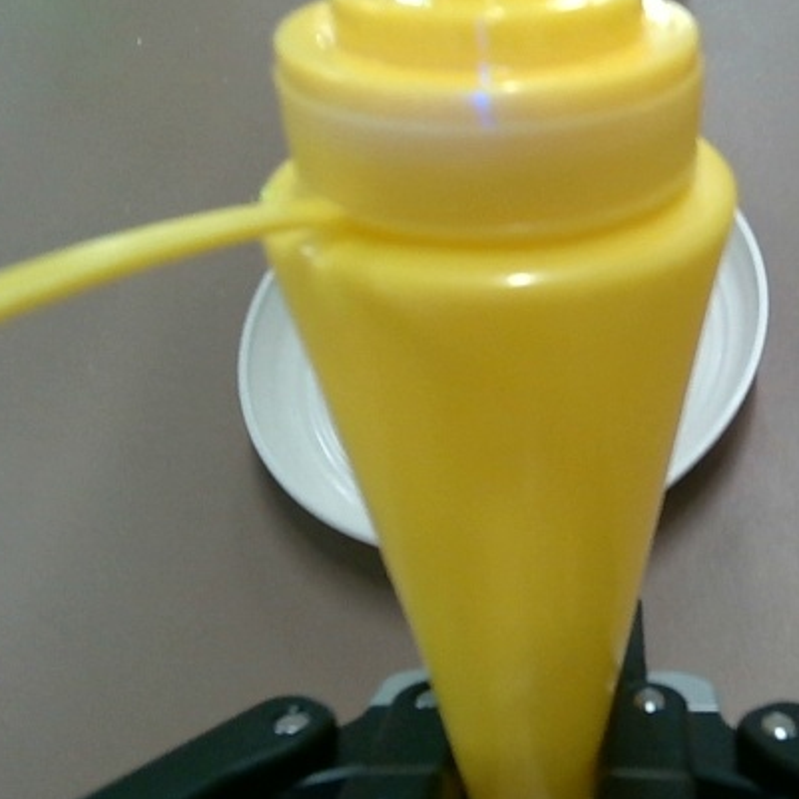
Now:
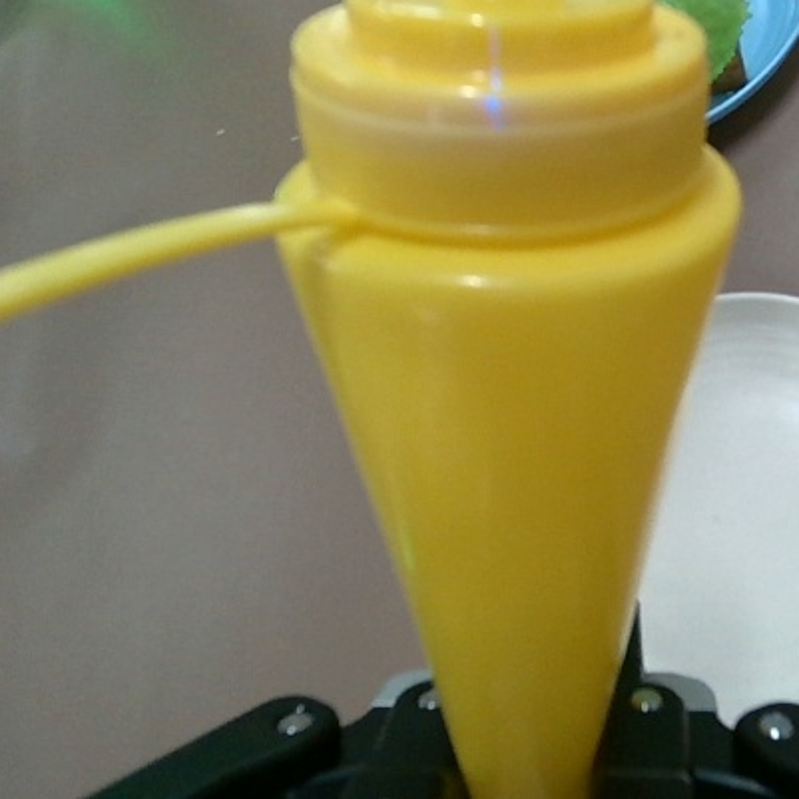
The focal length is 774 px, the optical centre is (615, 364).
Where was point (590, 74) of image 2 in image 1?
moved
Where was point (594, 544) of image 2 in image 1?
moved
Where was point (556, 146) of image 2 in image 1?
moved
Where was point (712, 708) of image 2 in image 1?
on the gripper
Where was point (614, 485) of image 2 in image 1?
moved
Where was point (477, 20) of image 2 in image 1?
moved
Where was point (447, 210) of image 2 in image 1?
moved
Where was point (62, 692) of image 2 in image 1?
out of view
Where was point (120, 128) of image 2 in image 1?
out of view
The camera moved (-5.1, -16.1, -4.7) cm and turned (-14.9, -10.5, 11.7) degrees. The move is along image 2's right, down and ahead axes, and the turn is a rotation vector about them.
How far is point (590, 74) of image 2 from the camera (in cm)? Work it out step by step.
Same point in image 1: it moved, so can't triangulate
Estimated depth ~ 6.9 cm
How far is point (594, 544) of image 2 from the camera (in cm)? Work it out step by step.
Same point in image 1: it moved, so can't triangulate
Estimated depth ~ 8.9 cm
